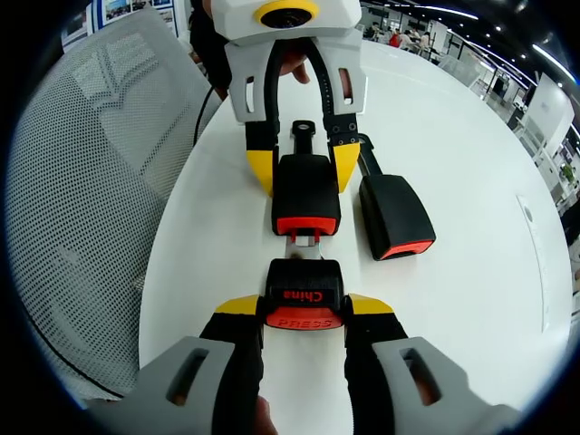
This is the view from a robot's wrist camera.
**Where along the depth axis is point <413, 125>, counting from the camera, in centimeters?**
around 25.7cm

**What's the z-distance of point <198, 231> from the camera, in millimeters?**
around 155mm

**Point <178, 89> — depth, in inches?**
around 7.3in

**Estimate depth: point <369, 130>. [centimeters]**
around 23.5cm

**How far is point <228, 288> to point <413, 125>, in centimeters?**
around 35.1cm

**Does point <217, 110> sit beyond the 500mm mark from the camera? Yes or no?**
no

